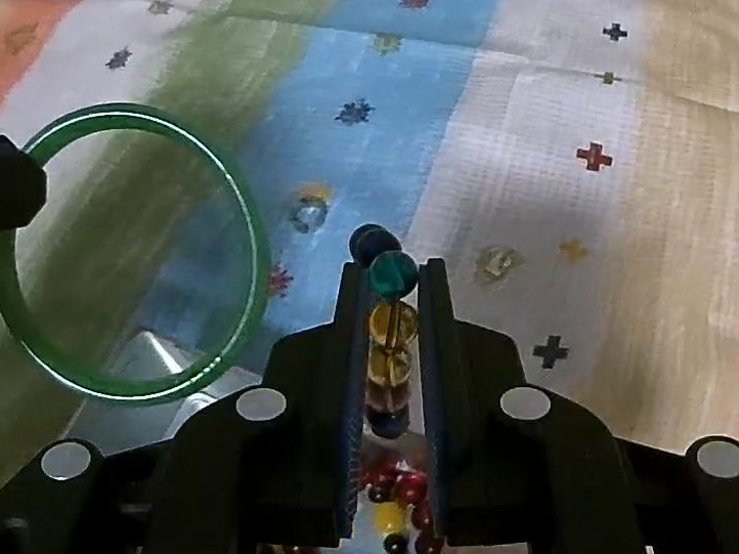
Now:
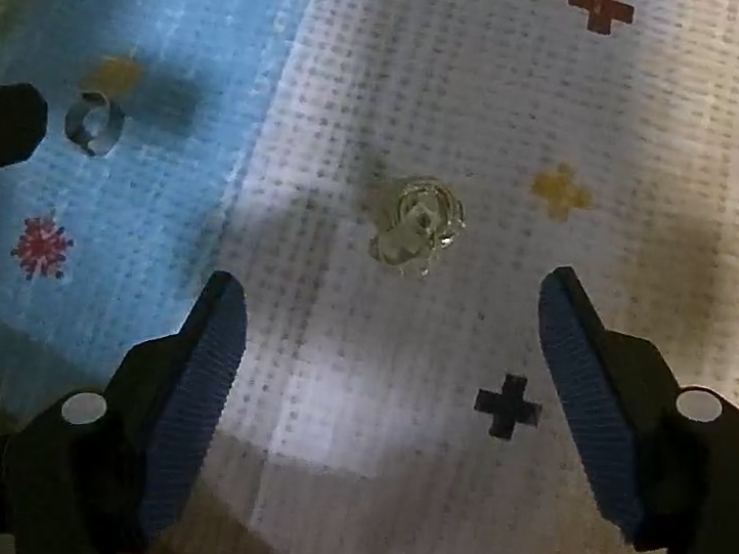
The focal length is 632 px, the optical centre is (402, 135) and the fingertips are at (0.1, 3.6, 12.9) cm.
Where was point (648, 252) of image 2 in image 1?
[621, 281]
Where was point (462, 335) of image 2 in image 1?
[523, 320]
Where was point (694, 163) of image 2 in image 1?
[647, 236]
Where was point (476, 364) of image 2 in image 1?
[531, 334]
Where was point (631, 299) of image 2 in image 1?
[613, 304]
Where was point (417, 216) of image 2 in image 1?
[497, 262]
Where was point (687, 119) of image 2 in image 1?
[643, 213]
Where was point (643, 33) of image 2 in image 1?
[617, 171]
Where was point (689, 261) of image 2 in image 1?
[644, 285]
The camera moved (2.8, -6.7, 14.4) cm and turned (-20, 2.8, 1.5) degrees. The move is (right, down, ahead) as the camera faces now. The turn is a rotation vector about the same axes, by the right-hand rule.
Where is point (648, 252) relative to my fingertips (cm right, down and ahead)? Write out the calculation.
Same point in image 1: (621, 281)
Lens distortion: large, but it has little effect on this depth
Corrected for the turn = (621, 281) rotated by (20, -2.8, -1.5) degrees = (584, 52)
Disparity in y = 52 - 252 = -200 px
Pixels from centre = 52 - 135 = -83 px
Depth = (focal length * move down - pixels from centre * move ahead) / disparity = (632 * (-6.7) - (-83) * 14.4) / (-200) = (-4234.4 - (-1195.2)) / (-200) = -3039.2 / (-200) = 15.2 cm
Right of the camera: about 6.3 cm
Down from the camera: about 3.0 cm
Offset = (right, down, depth) - fingertips = (6.3, 3.0, 15.2) - (0.1, 3.6, 12.9) = (6.2, -0.6, 2.3) cm
Between the fingers? no
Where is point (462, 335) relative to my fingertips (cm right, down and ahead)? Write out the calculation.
Same point in image 1: (523, 320)
Lens distortion: small
Corrected for the turn = (523, 320) rotated by (20, -2.8, -1.5) degrees = (489, 91)
Disparity in y = 91 - 335 = -244 px
Pixels from centre = 91 - 135 = -44 px
Depth = (focal length * move down - pixels from centre * move ahead) / disparity = (632 * (-6.7) - (-44) * 14.4) / (-244) = (-4234.4 - (-633.6)) / (-244) = -3600.8 / (-244) = 14.8 cm
Right of the camera: about 1.5 cm
Down from the camera: about 4.9 cm
Offset = (right, down, depth) - fingertips = (1.5, 4.9, 14.8) - (0.1, 3.6, 12.9) = (1.4, 1.3, 1.9) cm
Between the fingers? maybe
